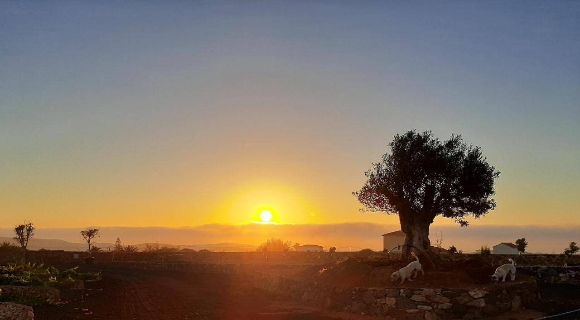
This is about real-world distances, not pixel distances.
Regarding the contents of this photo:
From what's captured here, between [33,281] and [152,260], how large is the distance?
28975 mm

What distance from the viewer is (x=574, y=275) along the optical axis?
22.3 metres

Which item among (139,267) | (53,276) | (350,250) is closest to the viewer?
(53,276)

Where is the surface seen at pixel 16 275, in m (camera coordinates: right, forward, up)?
(-14.83, 25.28, -6.28)

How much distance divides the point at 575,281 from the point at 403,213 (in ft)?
29.1

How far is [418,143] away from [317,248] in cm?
5866

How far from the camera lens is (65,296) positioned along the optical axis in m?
23.0

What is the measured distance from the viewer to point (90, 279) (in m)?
31.1

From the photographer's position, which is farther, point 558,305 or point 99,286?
point 99,286

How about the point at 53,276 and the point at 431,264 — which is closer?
the point at 431,264

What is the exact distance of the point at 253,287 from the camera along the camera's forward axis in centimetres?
2909

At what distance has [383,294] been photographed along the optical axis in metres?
17.5

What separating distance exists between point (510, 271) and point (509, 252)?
4230 centimetres

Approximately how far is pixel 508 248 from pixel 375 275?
151 feet

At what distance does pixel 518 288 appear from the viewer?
17594 mm

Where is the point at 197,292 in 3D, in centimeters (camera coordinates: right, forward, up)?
(-525, 2648, -755)

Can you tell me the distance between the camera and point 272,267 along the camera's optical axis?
34.7 meters

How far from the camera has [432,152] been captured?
2156cm

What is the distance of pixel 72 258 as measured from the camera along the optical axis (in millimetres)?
52812

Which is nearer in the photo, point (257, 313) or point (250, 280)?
point (257, 313)

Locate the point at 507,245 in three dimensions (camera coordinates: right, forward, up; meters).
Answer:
(27.87, 59.72, -10.93)

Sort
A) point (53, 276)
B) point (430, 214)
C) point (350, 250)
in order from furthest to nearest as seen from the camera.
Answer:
point (350, 250), point (53, 276), point (430, 214)

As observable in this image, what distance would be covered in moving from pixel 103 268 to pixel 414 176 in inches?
1428
